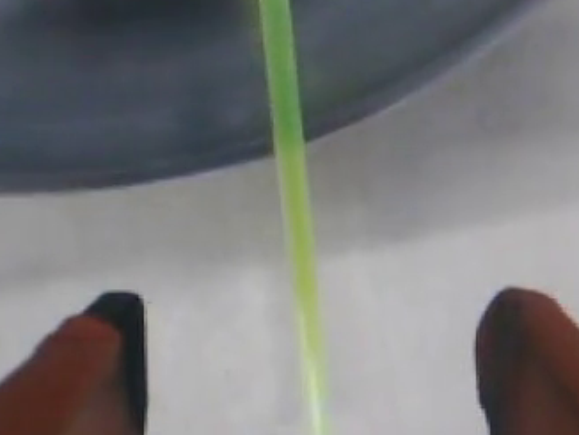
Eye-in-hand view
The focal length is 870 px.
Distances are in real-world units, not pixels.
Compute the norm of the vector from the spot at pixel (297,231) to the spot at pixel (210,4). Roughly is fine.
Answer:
approximately 5 centimetres
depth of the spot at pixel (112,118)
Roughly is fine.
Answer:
approximately 15 centimetres
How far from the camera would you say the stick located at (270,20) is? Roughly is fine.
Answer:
approximately 16 centimetres
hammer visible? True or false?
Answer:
false
